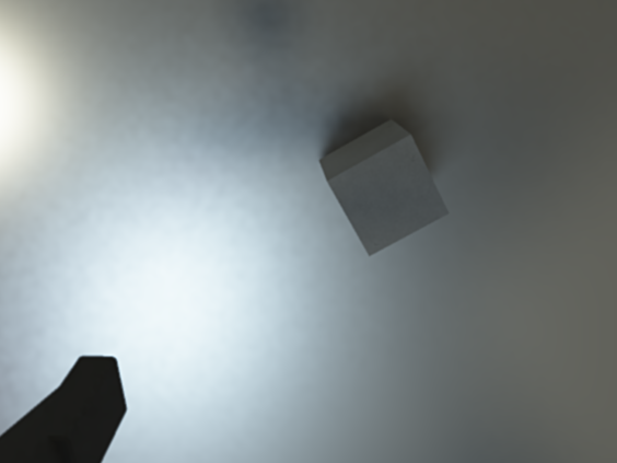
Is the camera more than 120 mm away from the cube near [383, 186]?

yep

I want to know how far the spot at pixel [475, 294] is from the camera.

approx. 250 mm

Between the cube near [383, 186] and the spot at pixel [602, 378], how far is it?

approx. 164 mm

